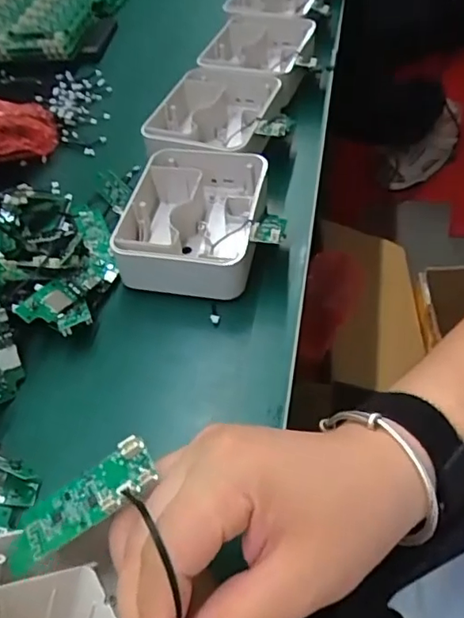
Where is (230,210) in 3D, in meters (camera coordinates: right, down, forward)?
(-0.002, -0.080, 0.438)

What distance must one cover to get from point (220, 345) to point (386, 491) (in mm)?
165

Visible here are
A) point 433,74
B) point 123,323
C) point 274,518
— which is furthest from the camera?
point 433,74

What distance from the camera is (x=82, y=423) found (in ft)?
1.16

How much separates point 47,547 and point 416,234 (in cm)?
129.4

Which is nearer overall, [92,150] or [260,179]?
[260,179]

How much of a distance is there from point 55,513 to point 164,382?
0.14 meters

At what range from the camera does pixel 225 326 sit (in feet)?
1.26

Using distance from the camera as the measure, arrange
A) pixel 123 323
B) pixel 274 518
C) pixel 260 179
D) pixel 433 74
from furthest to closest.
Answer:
pixel 433 74 > pixel 260 179 > pixel 123 323 > pixel 274 518

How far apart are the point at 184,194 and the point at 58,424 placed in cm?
20.8

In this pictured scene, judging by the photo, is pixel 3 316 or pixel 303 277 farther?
pixel 303 277

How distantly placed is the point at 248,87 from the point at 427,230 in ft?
3.15

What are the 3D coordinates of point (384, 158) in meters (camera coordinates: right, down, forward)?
(0.347, -0.342, 1.234)

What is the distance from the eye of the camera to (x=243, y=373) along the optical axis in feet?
1.16

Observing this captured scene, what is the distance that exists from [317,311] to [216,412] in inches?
20.31

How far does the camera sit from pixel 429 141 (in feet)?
3.90

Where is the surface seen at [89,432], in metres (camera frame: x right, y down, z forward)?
(-0.091, 0.079, 0.350)

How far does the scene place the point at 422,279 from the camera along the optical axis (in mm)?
891

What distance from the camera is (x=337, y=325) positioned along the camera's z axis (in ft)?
2.73

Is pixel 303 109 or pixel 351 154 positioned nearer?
pixel 303 109

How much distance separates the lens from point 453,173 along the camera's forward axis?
1260 millimetres

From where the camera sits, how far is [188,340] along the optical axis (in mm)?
381

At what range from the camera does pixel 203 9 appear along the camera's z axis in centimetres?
102.8
